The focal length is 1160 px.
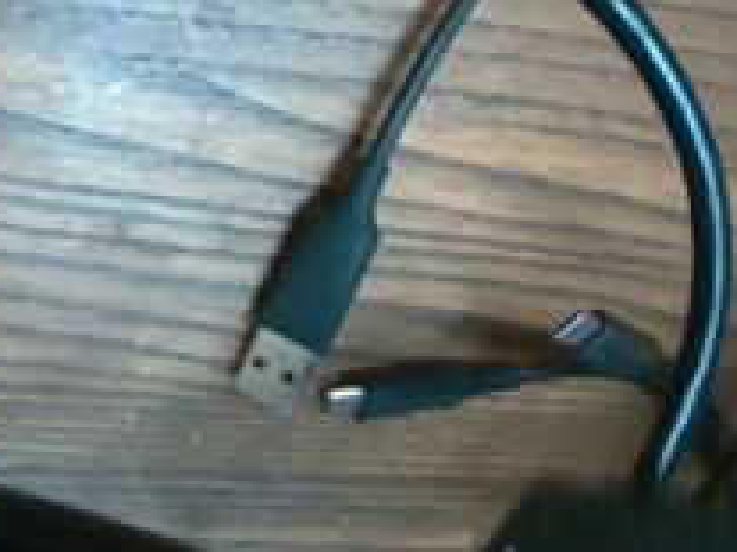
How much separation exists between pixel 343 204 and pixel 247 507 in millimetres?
61

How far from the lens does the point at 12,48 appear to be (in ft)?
0.658

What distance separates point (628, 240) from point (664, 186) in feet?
0.047

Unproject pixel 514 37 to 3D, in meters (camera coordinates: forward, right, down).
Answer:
(0.232, 0.030, -0.048)

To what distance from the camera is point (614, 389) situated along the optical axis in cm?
25.3

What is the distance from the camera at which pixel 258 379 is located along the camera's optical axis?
8.82 inches

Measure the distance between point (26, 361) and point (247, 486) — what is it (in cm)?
4.8

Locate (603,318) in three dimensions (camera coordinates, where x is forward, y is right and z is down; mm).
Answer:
(248, 51, 9)

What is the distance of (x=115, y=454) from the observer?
0.217 meters

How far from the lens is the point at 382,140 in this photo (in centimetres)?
22.4

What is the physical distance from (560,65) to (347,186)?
0.052m

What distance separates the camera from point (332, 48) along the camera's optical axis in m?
0.219

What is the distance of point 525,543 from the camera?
0.409 ft

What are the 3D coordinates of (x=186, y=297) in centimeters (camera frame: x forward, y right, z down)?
(21.7, -3.3, 0.4)

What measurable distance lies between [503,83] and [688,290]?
6.6 cm

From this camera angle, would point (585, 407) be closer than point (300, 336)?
No

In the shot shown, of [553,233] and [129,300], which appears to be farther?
[553,233]

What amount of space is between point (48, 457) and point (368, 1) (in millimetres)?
102

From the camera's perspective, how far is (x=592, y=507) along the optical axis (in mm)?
125

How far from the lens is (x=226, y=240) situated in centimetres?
21.8
